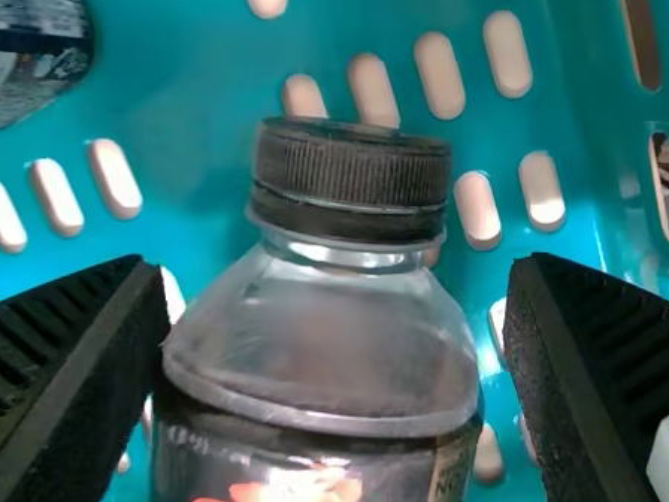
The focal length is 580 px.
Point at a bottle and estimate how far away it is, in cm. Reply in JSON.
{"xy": [318, 419], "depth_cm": 9.8}
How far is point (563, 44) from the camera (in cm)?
14.6
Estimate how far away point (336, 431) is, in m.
0.10
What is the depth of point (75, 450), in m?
0.08
